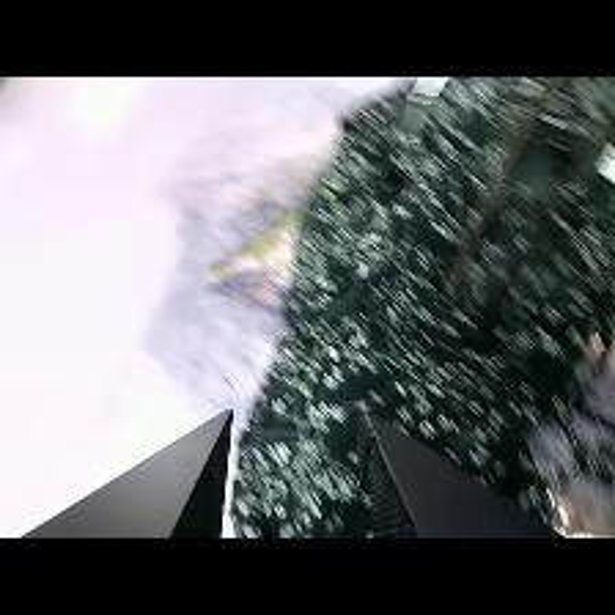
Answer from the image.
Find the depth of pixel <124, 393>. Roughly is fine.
~24 inches
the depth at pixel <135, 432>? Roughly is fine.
~23 inches
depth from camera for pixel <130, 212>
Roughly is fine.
~27 inches
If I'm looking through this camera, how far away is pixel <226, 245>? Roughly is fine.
~25 inches
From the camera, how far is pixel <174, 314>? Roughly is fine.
~25 inches
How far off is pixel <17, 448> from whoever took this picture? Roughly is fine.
~24 inches
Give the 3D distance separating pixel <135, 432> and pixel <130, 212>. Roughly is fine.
~9 inches
